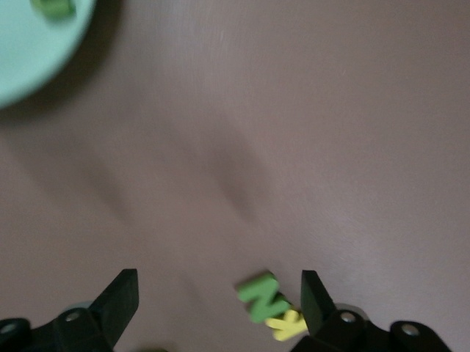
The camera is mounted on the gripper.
State the gripper-frame displacement from the fingertips to the green plate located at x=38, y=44. Round it. Write numbers in words.
left twelve centimetres, up fifteen centimetres, forward three centimetres
